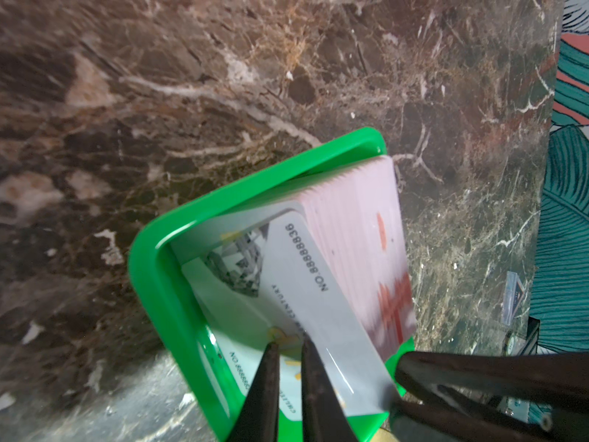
Query: Of the two, the point at (x=402, y=181) and the point at (x=100, y=348), which one is farther back?
Result: The point at (x=402, y=181)
Query: Is the point at (x=422, y=79) nearer the camera than the point at (x=10, y=250), or is it the reverse?
Result: The point at (x=10, y=250)
Query: Find the real distance, not the image one, between the point at (x=536, y=26) and the point at (x=10, y=250).
Result: Approximately 51 cm
Query: What is the direct line distance between the point at (x=422, y=79) and the point at (x=157, y=117)?
Result: Approximately 18 cm
Query: how far away is the point at (x=536, y=26) from the camera in this shot
Result: Approximately 31 cm
Query: Give me the depth of the point at (x=157, y=117).
Result: Approximately 9 cm
Query: Is the point at (x=365, y=152) less than 4.4 cm from the camera?
Result: No
